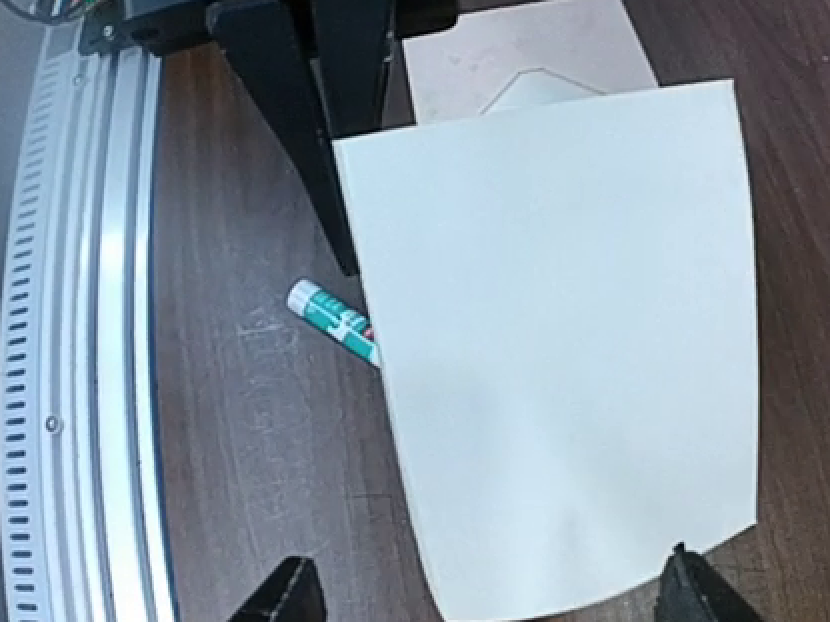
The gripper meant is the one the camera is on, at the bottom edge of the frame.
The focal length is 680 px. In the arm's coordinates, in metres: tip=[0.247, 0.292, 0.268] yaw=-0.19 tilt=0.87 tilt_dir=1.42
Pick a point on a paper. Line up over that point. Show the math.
Paper: pixel (557, 253)
Going straight down, the gripper lands at: (505, 570)
Gap right in the picture ≈ 0.014 m
Gap up in the picture ≈ 0.074 m
Picture right, in the arm's axes = (cos(yaw), sin(yaw)) = (cos(-0.19), sin(-0.19)) = (0.982, -0.189)
Picture up, in the arm's axes = (-sin(yaw), cos(yaw)) = (0.189, 0.982)
Move = gap right × picture right + gap up × picture up = 0.014 × (0.982, -0.189) + 0.074 × (0.189, 0.982) = (0.028, 0.070) m
New position = tip + move = (0.247, 0.292) + (0.028, 0.070) = (0.275, 0.362) m
Distance to move = √(0.028² + 0.070²) = 0.075 m
Lined up before the move (within 0.02 m)? 0.075 ≥ 0.02, so no
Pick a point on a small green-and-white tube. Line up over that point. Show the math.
Small green-and-white tube: pixel (325, 313)
Going straight down, the gripper lands at: (505, 570)
Gap right in the picture ≈ -0.100 m
Gap up in the picture ≈ 0.130 m
Picture right, in the arm's axes = (cos(yaw), sin(yaw)) = (cos(-0.19), sin(-0.19)) = (0.982, -0.189)
Picture up, in the arm's axes = (-sin(yaw), cos(yaw)) = (0.189, 0.982)
Move = gap right × picture right + gap up × picture up = -0.100 × (0.982, -0.189) + 0.130 × (0.189, 0.982) = (-0.074, 0.147) m
New position = tip + move = (0.247, 0.292) + (-0.074, 0.147) = (0.173, 0.439) m
Distance to move = √((-0.074)² + 0.147²) = 0.165 m
Lined up before the move (within 0.02 m)? 0.165 ≥ 0.02, so no
